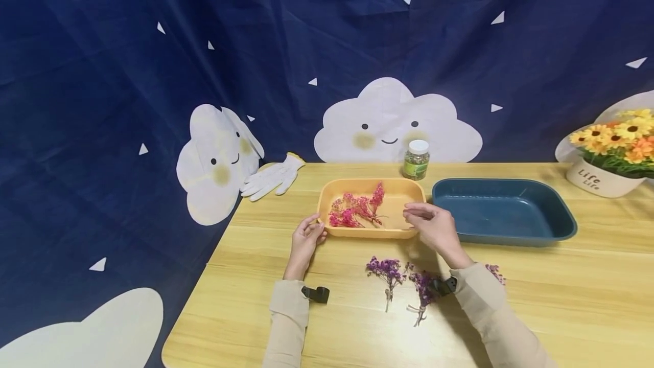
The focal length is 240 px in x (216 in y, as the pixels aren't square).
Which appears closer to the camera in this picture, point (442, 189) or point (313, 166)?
point (442, 189)

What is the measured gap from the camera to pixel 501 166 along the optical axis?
643mm

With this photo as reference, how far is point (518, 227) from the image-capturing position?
517 millimetres

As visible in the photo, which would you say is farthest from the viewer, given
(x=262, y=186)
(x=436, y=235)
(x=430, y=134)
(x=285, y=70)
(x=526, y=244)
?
(x=262, y=186)

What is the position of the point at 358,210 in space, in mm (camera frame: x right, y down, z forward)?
(73, 75, 597)

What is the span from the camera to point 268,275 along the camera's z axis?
54.0 centimetres

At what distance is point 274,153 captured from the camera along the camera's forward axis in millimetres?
767

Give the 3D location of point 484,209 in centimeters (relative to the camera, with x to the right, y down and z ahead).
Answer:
(36.3, 6.7, 56.2)

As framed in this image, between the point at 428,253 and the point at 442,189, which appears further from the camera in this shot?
the point at 442,189

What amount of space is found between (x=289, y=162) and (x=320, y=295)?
0.461 m

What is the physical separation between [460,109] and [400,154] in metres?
0.192

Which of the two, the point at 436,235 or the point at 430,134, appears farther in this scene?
the point at 430,134

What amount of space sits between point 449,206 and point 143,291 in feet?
2.192

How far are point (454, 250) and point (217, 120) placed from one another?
62.3 centimetres

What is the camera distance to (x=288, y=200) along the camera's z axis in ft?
2.220

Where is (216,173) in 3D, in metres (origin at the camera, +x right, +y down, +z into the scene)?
(-0.299, -0.031, 0.633)

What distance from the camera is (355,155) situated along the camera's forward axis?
74.2cm

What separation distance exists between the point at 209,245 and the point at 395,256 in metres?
0.448

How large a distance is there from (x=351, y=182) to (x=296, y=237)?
23.1 cm

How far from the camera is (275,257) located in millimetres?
569

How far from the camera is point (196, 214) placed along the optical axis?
0.567 metres

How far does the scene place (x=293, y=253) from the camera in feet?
1.595

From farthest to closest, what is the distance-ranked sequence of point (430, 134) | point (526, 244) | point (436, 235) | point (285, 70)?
point (430, 134), point (285, 70), point (526, 244), point (436, 235)
